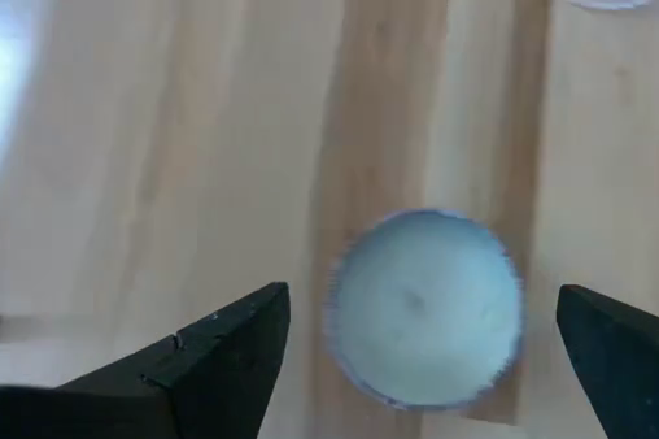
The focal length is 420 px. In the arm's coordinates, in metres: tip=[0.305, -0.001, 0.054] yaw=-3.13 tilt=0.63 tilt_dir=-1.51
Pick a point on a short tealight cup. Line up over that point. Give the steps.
Short tealight cup: at (422, 312)
Where the gripper would land: (422, 319)
Error right in the picture ≈ 0.000 m
Error up in the picture ≈ 0.002 m
Picture right, in the arm's axes = (cos(yaw), sin(yaw)) = (cos(-3.13), sin(-3.13)) = (-1.000, -0.012)
Picture up, in the arm's axes = (-sin(yaw), cos(yaw)) = (0.012, -1.000)
Move = error right · picture right + error up · picture up = 0.000 · (-1.000, -0.012) + 0.002 · (0.012, -1.000) = (0.000, -0.002) m
New position = tip + move = (0.305, -0.001) + (0.000, -0.002) = (0.305, -0.003) m
Distance to move = √(0.000² + (-0.002)²) = 0.002 m
Lined up to begin with (within 0.02 m)? 0.002 < 0.02, so yes
